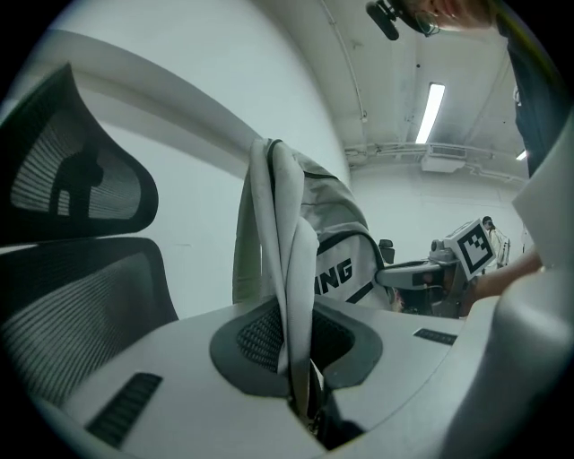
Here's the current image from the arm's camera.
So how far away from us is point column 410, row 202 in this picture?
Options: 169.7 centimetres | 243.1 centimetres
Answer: 243.1 centimetres
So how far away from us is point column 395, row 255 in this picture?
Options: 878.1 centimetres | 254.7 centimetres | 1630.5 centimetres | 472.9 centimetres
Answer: 254.7 centimetres
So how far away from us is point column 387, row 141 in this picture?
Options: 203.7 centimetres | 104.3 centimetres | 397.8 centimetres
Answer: 203.7 centimetres
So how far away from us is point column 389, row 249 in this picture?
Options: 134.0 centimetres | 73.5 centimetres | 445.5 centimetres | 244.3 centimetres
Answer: 244.3 centimetres
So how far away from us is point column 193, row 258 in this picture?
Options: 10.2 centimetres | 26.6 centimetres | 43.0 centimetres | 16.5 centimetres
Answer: 43.0 centimetres
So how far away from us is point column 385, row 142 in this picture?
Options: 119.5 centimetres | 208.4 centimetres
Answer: 208.4 centimetres
